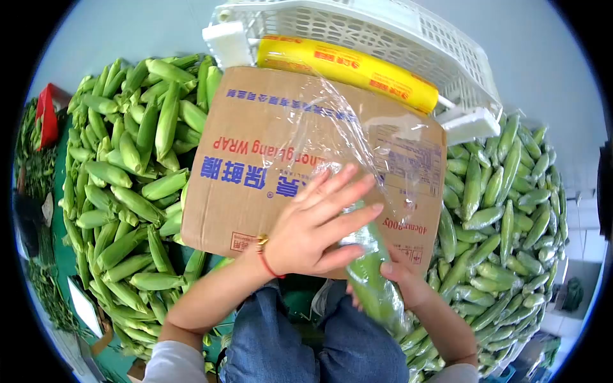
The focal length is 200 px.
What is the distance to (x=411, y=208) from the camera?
34.1cm

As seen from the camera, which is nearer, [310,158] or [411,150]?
[310,158]

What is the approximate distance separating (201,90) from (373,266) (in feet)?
2.030

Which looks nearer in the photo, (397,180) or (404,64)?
(397,180)

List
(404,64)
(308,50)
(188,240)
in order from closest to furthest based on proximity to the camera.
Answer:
(188,240) → (308,50) → (404,64)

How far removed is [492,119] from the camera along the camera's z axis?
0.239 meters

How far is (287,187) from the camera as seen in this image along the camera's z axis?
307mm

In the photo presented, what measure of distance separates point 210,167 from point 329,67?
29.6 cm

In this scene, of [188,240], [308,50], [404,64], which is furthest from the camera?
[404,64]

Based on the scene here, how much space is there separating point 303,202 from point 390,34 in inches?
15.67

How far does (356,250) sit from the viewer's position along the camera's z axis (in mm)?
192

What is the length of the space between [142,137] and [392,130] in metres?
0.619

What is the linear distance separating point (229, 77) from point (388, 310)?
45.2 centimetres

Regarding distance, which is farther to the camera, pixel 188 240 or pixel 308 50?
pixel 308 50

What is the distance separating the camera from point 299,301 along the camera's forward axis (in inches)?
22.44

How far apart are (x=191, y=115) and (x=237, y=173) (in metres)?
0.334

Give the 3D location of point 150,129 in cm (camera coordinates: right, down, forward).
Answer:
(-46.1, -17.7, 39.6)

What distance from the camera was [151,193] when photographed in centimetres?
43.5

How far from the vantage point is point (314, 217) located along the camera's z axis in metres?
0.196

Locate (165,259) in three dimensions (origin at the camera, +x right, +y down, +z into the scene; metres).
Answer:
(-0.451, 0.208, 0.448)

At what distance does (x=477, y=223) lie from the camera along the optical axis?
46.7 cm

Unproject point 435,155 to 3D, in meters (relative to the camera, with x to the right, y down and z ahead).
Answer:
(0.259, -0.076, 0.357)

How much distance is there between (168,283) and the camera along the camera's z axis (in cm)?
40.3
